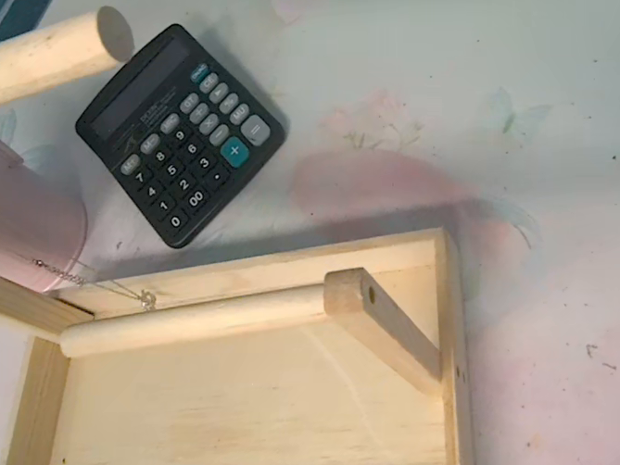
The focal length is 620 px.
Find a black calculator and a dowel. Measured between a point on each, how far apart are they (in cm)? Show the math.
Black calculator: pixel (181, 131), depth: about 49.0 cm
Dowel: pixel (56, 54), depth: about 20.0 cm
Gap across the image: about 3.7 cm
Depth gap = 49.0 - 20.0 = 29.0 cm
Distance = sqrt(gap across the image^2 + depth gap^2) = sqrt(3.7^2 + 29.0^2) = 29.2 cm
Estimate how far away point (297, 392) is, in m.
0.391
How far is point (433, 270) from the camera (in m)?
0.388
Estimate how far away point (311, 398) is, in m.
0.385
